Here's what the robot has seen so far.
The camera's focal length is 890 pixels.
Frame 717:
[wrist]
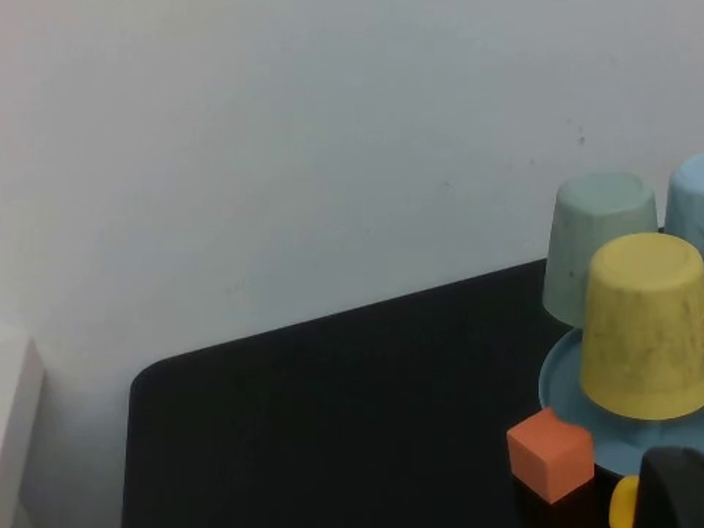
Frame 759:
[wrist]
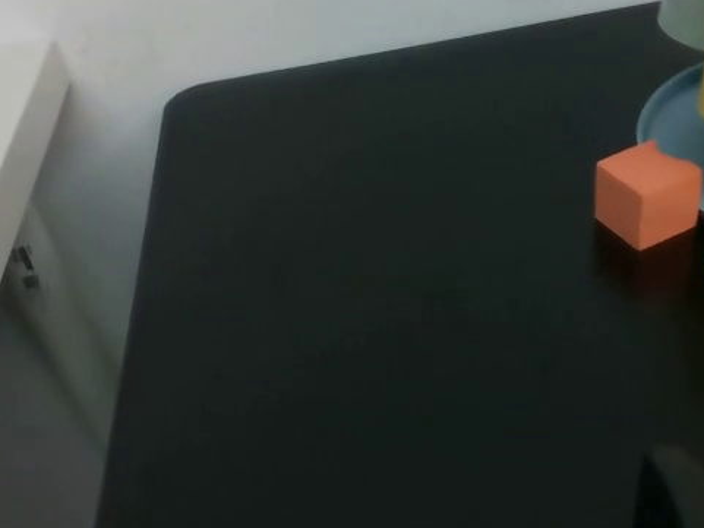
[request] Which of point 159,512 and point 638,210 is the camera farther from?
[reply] That would be point 638,210.
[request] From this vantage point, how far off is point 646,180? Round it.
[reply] The camera is 17 inches from point 646,180.
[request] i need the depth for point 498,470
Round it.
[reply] 14 inches or so.
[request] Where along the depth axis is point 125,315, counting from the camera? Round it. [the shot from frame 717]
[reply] Somewhere near 29 inches.
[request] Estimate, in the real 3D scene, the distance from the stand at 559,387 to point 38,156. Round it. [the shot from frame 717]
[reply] 16 inches
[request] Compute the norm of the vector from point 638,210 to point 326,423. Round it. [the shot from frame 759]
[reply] About 7 inches, straight-line.
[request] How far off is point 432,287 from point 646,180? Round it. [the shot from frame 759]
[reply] 5 inches
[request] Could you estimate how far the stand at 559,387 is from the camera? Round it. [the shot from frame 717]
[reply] 24 inches or so.
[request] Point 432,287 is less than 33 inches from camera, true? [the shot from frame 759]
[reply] yes
